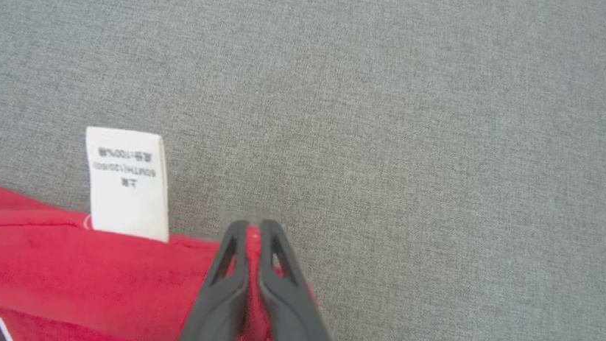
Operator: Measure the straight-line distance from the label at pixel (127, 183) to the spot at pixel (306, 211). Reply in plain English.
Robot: Just about 9.0 cm.
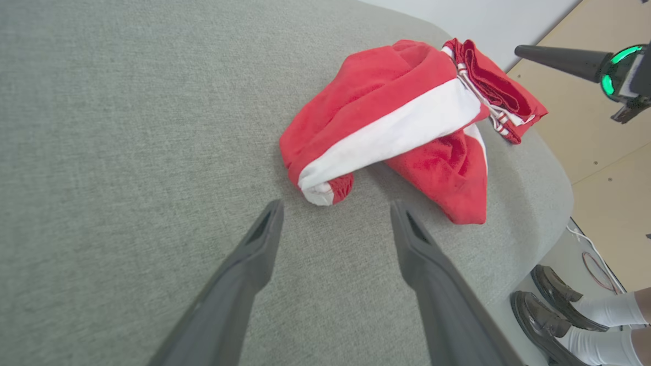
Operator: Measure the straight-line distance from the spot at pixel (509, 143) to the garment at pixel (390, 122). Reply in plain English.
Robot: Just about 29.8 cm.
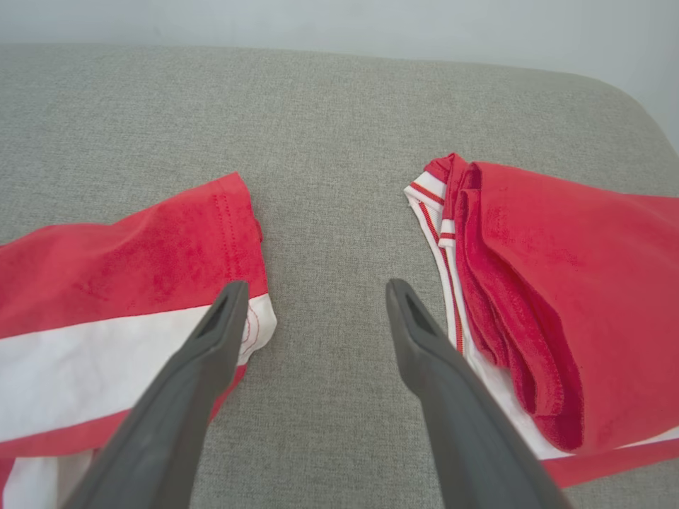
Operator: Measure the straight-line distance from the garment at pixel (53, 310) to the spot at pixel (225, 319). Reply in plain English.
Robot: Just about 8.9 cm.
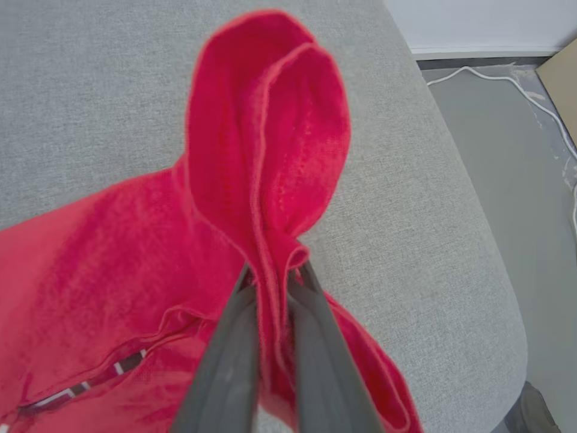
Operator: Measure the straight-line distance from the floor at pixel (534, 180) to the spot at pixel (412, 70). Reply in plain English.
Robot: Just about 61.8 cm.
